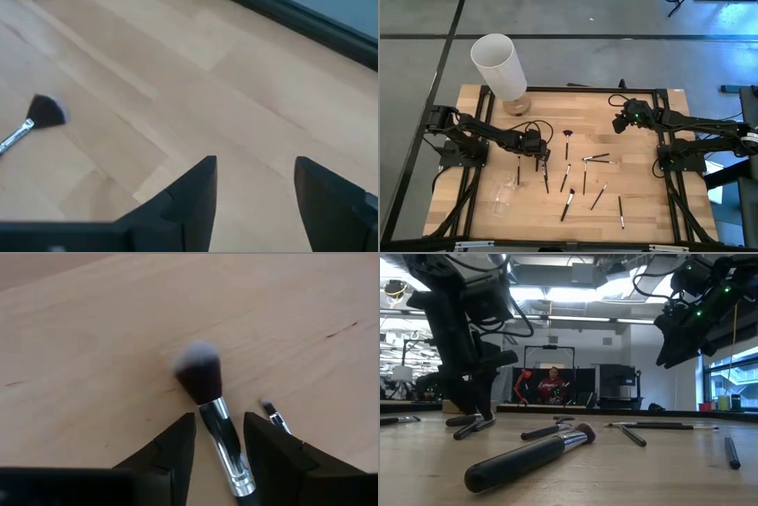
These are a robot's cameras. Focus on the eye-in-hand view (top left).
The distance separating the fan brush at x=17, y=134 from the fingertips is 27.5 centimetres.
